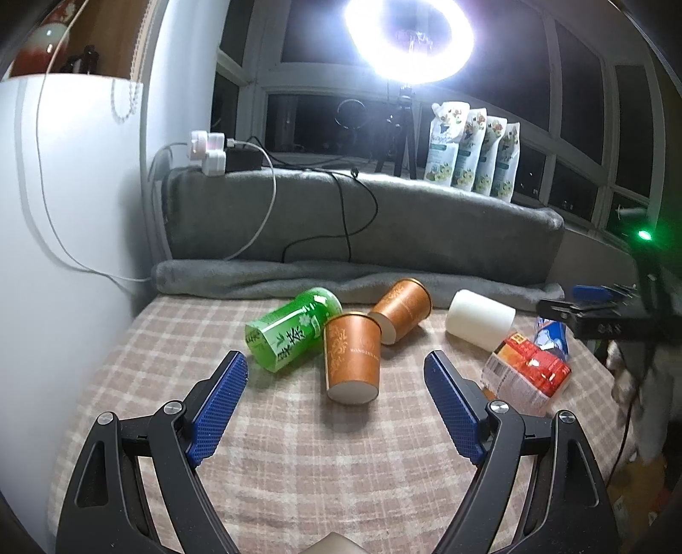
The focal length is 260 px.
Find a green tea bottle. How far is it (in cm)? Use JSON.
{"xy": [290, 333], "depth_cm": 28.3}
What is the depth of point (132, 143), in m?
0.31
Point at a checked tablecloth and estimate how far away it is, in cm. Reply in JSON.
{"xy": [299, 448], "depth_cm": 20.9}
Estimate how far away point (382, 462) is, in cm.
20.1
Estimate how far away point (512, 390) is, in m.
0.22
